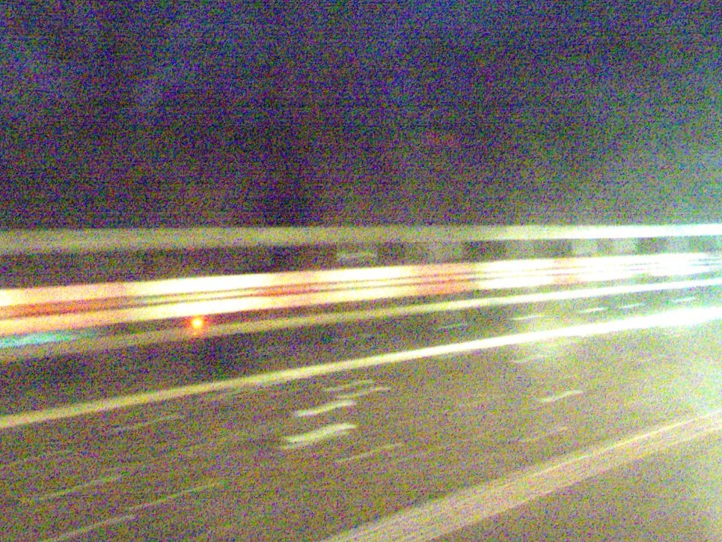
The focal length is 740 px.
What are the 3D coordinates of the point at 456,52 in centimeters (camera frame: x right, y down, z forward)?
(390, -854, 2963)

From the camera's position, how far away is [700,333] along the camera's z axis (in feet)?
29.1

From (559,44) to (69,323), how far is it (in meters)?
20.7

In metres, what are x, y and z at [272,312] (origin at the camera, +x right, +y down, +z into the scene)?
(-0.80, 0.36, 6.77)

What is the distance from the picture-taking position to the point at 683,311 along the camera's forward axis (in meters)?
10.2

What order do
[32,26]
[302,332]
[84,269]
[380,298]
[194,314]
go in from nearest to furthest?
1. [84,269]
2. [194,314]
3. [380,298]
4. [32,26]
5. [302,332]

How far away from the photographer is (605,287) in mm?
10402

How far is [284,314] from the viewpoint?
270 inches

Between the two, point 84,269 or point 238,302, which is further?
point 238,302

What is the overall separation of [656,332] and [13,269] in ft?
22.9

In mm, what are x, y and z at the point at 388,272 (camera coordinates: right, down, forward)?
(274, 8, 7580)

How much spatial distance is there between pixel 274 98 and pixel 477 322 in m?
26.4

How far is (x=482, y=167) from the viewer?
3018 centimetres

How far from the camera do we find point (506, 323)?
29.3 feet

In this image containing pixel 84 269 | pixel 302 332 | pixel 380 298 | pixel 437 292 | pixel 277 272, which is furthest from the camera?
pixel 302 332

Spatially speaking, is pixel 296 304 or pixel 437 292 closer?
pixel 296 304

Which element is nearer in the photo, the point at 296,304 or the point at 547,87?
the point at 296,304

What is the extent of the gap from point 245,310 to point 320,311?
773 millimetres

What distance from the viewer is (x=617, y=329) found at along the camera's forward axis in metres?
9.01

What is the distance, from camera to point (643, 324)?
9.45 m

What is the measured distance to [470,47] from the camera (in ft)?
93.4

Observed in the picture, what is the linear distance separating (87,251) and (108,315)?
1.84ft

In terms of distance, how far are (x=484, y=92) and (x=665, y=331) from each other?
22.4 meters
